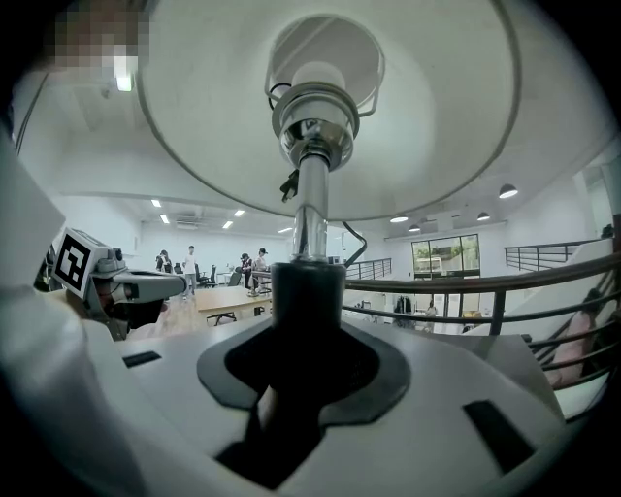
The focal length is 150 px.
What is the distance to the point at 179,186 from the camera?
67.32 inches

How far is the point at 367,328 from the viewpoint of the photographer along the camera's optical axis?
80.6cm

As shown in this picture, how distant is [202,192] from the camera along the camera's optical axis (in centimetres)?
194.8

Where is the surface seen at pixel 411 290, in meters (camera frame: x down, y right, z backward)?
(0.268, 0.621, -0.776)

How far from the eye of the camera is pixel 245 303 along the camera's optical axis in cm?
144.5

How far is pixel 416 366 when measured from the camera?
1.310ft

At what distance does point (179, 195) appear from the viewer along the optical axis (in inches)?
67.28

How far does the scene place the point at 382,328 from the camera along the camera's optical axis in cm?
77.5

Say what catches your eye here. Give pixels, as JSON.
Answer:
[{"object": "shade", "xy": [427, 107]}, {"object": "shiny stem", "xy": [309, 210]}, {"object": "black collar", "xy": [309, 290]}]

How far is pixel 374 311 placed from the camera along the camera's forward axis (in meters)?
0.974
